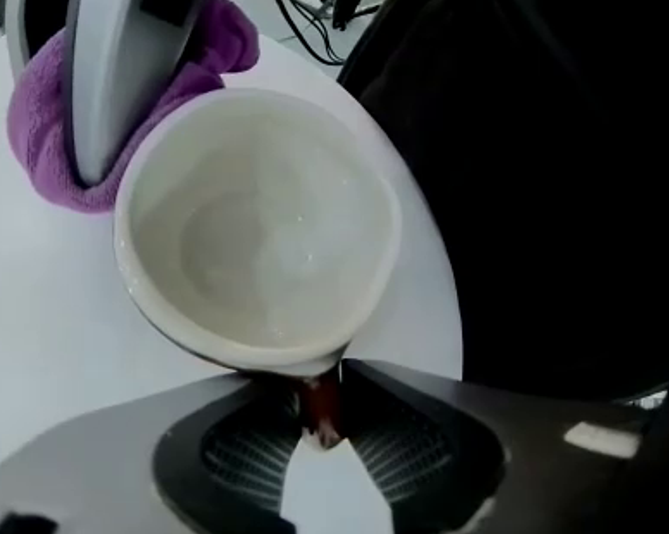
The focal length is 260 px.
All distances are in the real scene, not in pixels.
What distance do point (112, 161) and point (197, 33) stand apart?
0.220ft

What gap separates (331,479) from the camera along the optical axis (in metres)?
0.14

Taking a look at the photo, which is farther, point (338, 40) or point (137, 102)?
point (338, 40)

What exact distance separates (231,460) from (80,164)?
4.17 inches

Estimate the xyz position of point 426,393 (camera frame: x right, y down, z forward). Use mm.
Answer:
(31, 43, 83)

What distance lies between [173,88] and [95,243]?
0.09m

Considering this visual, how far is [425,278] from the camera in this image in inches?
7.58

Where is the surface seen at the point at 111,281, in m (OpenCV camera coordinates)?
(-0.109, 0.010, 0.104)

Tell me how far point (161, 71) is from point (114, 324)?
114mm

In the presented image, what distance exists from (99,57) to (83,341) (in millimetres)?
122

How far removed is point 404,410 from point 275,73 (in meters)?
0.23

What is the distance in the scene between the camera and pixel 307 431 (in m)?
0.11

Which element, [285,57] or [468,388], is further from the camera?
[285,57]

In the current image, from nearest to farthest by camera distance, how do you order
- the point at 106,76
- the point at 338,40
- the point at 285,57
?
the point at 106,76 → the point at 285,57 → the point at 338,40

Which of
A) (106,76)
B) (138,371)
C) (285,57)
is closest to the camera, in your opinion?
(106,76)

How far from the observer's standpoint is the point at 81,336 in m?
0.09

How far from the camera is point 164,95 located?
0.235 ft

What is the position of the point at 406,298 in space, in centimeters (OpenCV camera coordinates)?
(5.0, 2.3, 18.2)

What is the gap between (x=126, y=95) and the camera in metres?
0.06

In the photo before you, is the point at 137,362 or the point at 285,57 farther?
the point at 285,57

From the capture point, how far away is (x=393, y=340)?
17.3 centimetres

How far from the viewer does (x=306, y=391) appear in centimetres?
10.5

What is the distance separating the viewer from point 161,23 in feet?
0.16
